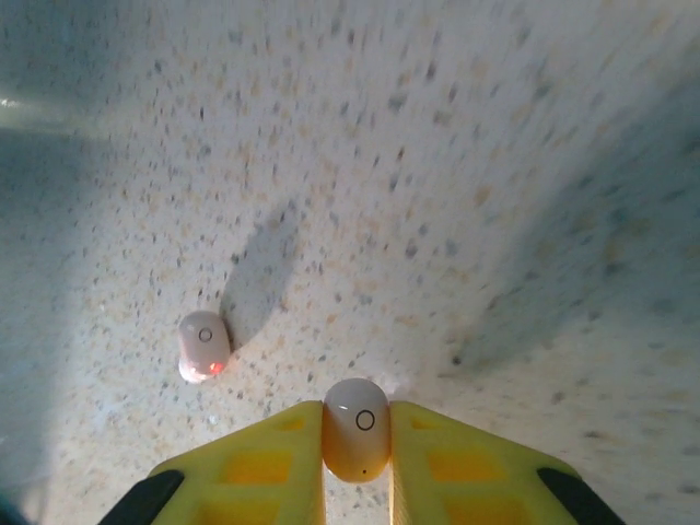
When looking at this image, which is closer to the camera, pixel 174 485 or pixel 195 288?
pixel 174 485

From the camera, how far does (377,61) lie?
10.1 cm

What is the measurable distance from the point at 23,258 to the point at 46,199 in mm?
51

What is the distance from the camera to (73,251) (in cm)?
20.4

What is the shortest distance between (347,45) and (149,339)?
13.6 cm

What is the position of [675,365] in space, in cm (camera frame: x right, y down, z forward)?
(5.7, 1.7, 7.5)

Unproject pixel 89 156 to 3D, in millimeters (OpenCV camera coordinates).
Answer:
(-114, -48, 184)

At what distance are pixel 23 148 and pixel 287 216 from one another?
0.19m

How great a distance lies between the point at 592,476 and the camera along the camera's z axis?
85 millimetres

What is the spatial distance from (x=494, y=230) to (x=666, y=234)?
0.097 ft

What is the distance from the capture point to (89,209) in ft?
0.62

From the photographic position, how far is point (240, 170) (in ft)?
0.43

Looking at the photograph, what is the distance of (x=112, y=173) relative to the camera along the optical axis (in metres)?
0.17

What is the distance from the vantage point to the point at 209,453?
0.07 meters

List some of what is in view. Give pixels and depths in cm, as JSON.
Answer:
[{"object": "pale pink earbud", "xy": [356, 427], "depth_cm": 8.6}]

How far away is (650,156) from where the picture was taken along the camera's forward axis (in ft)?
0.24

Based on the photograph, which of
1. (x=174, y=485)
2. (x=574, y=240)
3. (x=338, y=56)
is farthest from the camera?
(x=338, y=56)

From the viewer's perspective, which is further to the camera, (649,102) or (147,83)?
(147,83)
